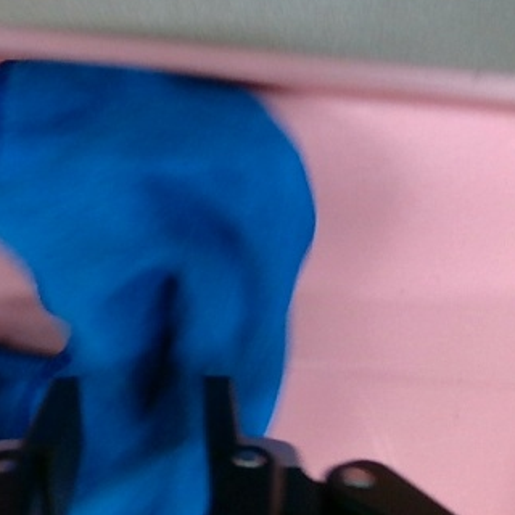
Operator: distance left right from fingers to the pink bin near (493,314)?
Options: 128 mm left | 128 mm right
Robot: 128 mm right
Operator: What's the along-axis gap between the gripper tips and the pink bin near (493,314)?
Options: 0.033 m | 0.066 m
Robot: 0.066 m
